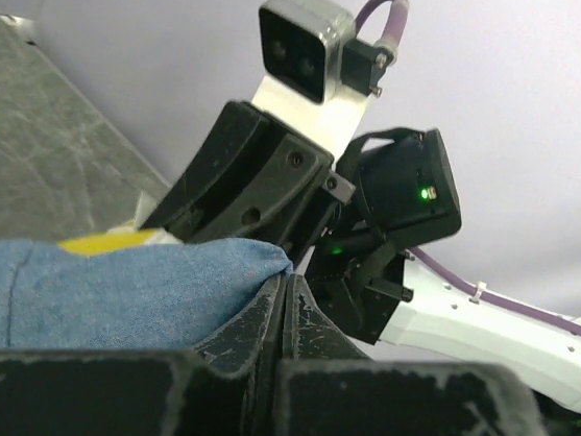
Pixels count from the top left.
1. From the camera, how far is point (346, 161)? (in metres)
Depth: 0.272 metres.
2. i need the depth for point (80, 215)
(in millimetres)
Maybe 552 millimetres.
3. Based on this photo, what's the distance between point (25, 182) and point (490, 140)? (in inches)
They're about 23.8 inches apart.
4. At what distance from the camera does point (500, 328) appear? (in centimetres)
Approximately 30.6 centimetres.
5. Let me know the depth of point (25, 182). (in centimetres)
I'd say 52.4 centimetres.
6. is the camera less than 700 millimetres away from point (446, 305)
yes
